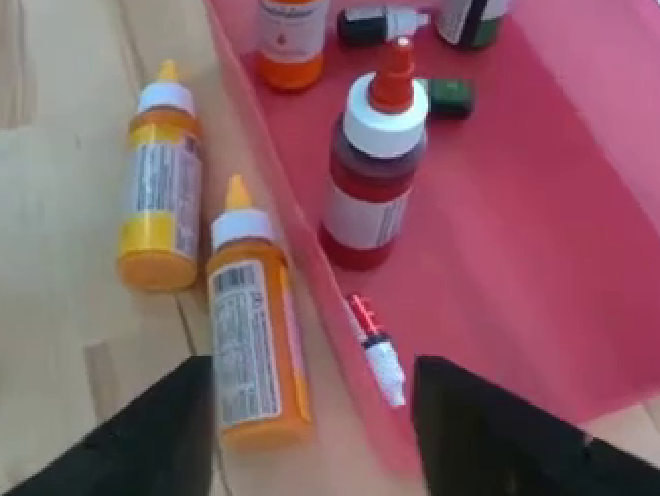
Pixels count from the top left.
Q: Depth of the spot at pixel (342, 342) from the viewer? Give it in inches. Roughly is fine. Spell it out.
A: eleven inches
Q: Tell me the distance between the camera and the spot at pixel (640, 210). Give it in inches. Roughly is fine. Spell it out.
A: thirteen inches
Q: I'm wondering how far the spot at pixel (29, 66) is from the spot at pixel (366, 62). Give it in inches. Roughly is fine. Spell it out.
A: seven inches
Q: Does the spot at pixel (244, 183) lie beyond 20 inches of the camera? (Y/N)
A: N
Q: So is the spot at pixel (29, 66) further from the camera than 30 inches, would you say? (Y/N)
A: N
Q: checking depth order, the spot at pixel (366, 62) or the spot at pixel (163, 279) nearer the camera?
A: the spot at pixel (163, 279)
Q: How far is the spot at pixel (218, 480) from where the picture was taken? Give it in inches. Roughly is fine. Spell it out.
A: ten inches
